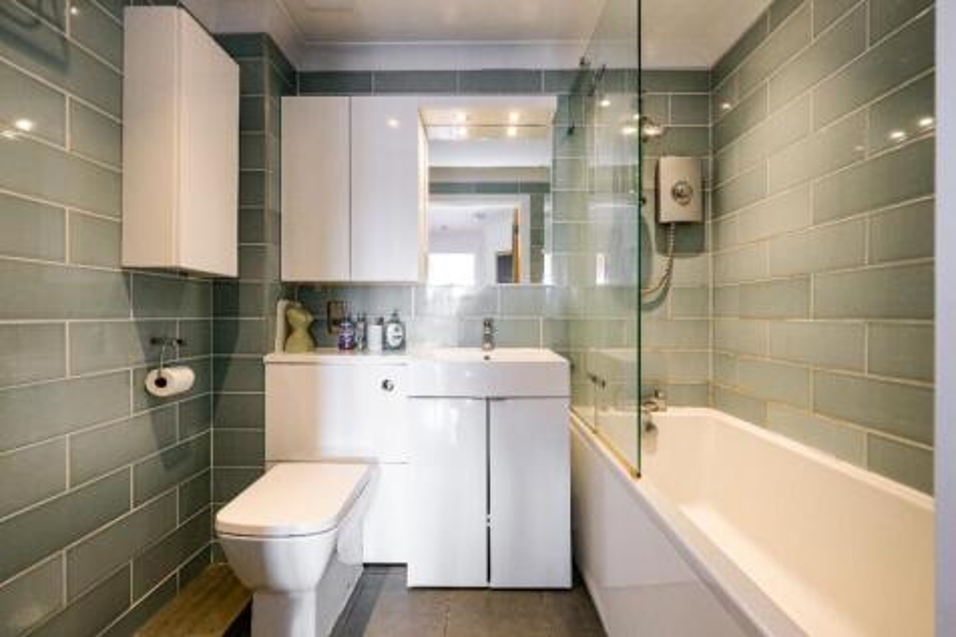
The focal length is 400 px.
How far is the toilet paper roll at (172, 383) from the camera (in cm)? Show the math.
Endpoints: (144, 385), (195, 377)
Physical span ~ 17.5 cm
Apparent span = sqrt((195 - 144)**2 + (385 - 377)**2) = 52 px
Depth = focal length * physical span / apparent span = 400 * 17.5 / 52 = 134.6 cm
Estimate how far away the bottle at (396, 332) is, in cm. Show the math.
Endpoints: (395, 310), (394, 351)
Physical span ~ 18.0 cm
Apparent span = sqrt((395 - 394)**2 + (351 - 310)**2) = 41 px
Depth = focal length * physical span / apparent span = 400 * 18.0 / 41 = 175.6 cm
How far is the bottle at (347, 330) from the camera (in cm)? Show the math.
Endpoints: (346, 315), (346, 350)
Physical span ~ 16.0 cm
Apparent span = 350 - 315 = 35 px
Depth = focal length * physical span / apparent span = 400 * 16.0 / 35 = 182.9 cm
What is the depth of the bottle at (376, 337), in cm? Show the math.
Endpoints: (375, 317), (375, 353)
Physical span ~ 15.4 cm
Apparent span = 353 - 317 = 36 px
Depth = focal length * physical span / apparent span = 400 * 15.4 / 36 = 171.1 cm
